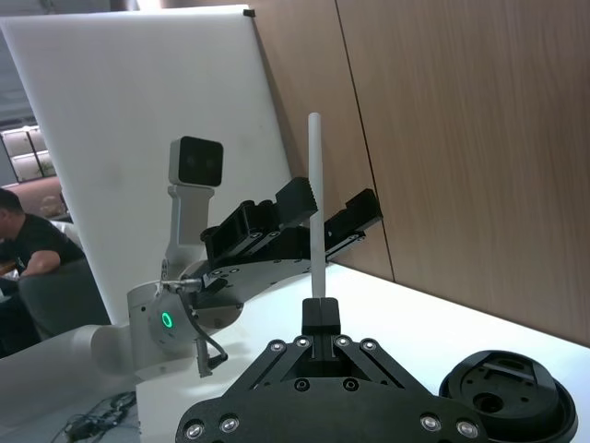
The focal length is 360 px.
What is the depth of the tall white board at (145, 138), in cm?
82.3
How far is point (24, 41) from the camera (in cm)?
69.6
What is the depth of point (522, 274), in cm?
47.7
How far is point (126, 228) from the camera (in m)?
0.81
